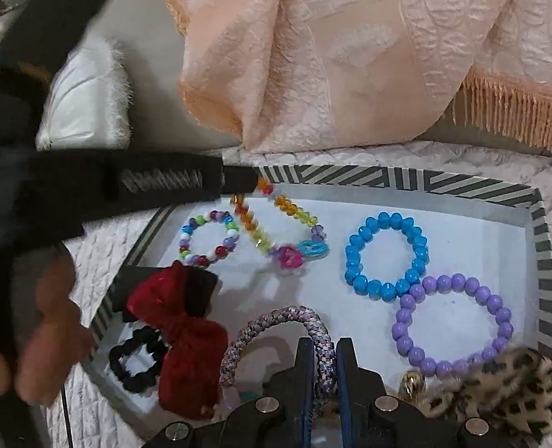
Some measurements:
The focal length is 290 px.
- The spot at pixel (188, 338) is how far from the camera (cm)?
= 17.1
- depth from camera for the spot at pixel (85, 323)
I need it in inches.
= 12.1
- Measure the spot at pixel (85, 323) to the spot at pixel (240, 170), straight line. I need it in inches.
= 12.3
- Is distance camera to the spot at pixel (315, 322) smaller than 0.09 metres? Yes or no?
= No.
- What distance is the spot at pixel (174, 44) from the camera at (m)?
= 0.361
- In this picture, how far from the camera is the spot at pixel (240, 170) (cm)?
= 16.0
